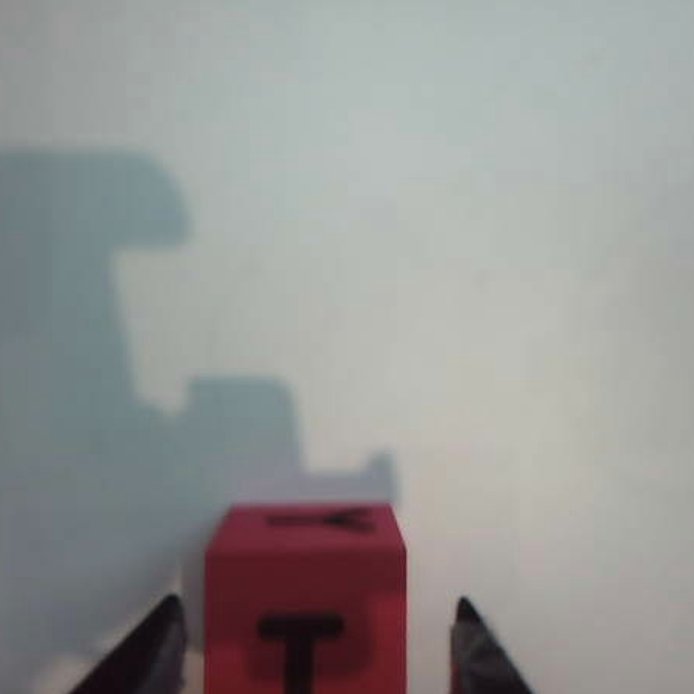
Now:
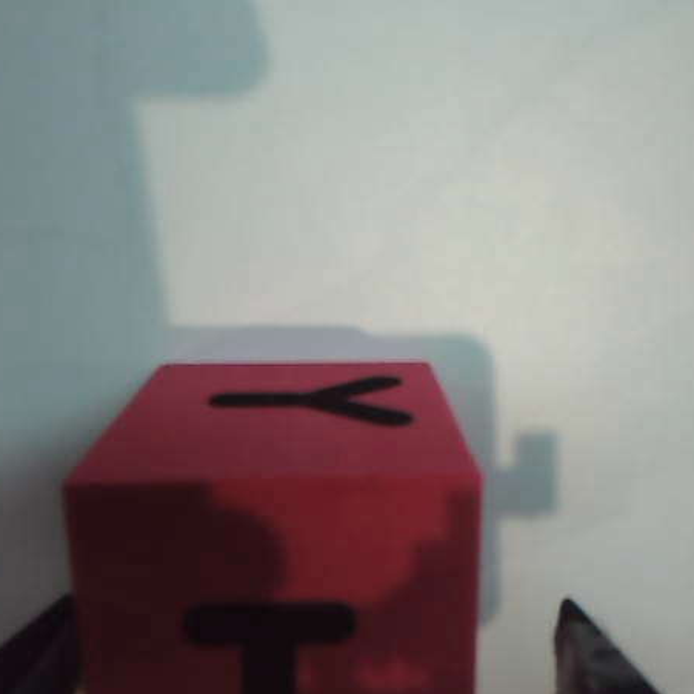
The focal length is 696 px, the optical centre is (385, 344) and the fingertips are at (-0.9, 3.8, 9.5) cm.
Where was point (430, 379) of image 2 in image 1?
[389, 511]
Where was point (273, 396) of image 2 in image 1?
[301, 519]
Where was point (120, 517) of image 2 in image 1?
[236, 572]
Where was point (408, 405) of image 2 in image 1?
[376, 523]
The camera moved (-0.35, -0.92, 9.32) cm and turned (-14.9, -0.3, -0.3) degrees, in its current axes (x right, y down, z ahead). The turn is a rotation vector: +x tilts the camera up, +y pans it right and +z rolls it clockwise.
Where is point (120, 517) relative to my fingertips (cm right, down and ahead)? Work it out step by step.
Same point in image 1: (236, 572)
Lens distortion: small
Without the rotation = (236, 572) rotated by (14.9, 0.3, 0.3) degrees = (246, 383)
Shift in y = 383 - 517 = -134 px
Pixels from centre = 383 - 344 = 39 px
Depth = (focal length * move down - pixels from centre * move ahead) / shift = (696 * (-0.92) - 39 * 9.32) / (-134) = (-640.32 - 363.48) / (-134) = -1003.8 / (-134) = 7.5 cm
Right of the camera = (x - centre x) * depth / focal length = (120 - 385) * 7.5 / 696 = -2.9 cm
Down from the camera = (y - centre y) * depth / focal length = (517 - 344) * 7.5 / 696 = 1.9 cm
From the fingertips = (right, down, depth) - fingertips = (-2.9, 1.9, 7.5) - (-0.9, 3.8, 9.5) = (-2.0, -1.9, -2.0) cm
Between the fingers? no
